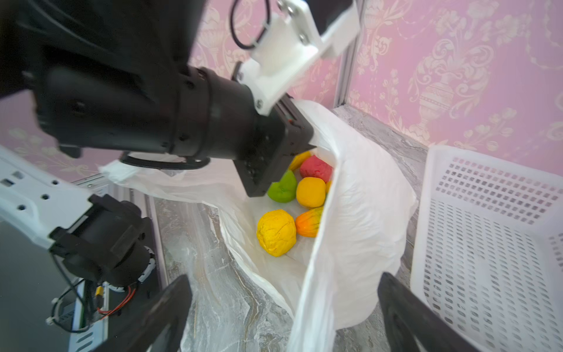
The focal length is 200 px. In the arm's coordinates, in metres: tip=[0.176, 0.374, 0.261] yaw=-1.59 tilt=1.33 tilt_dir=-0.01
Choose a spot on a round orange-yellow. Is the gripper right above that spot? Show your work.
Round orange-yellow: pixel (311, 192)
Spot straight below the gripper: below the image
Error right in the image ≈ 0.058 m
Error up in the image ≈ 0.228 m
Image right, in the arm's axes = (cos(yaw), sin(yaw)) = (cos(-1.59), sin(-1.59)) = (-0.019, -1.000)
Image up, in the arm's axes = (-sin(yaw), cos(yaw)) = (1.000, -0.019)
Move = error right × image right + error up × image up = 0.058 × (-0.019, -1.000) + 0.228 × (1.000, -0.019) = (0.227, -0.062) m
New position = tip + move = (0.176, 0.374) + (0.227, -0.062) = (0.403, 0.312) m
Length of the move = √(0.227² + (-0.062)²) = 0.235 m
Lined up (within 0.02 m)? 0.235 ≥ 0.02, so no
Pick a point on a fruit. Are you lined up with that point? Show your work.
Fruit: pixel (276, 233)
Spot straight below the gripper: below the image
Error right in the image ≈ -0.010 m
Error up in the image ≈ 0.145 m
Image right, in the arm's axes = (cos(yaw), sin(yaw)) = (cos(-1.59), sin(-1.59)) = (-0.019, -1.000)
Image up, in the arm's axes = (-sin(yaw), cos(yaw)) = (1.000, -0.019)
Move = error right × image right + error up × image up = -0.010 × (-0.019, -1.000) + 0.145 × (1.000, -0.019) = (0.145, 0.007) m
New position = tip + move = (0.176, 0.374) + (0.145, 0.007) = (0.321, 0.381) m
Length of the move = √(0.145² + 0.007²) = 0.145 m
Lined up (within 0.02 m)? 0.145 ≥ 0.02, so no
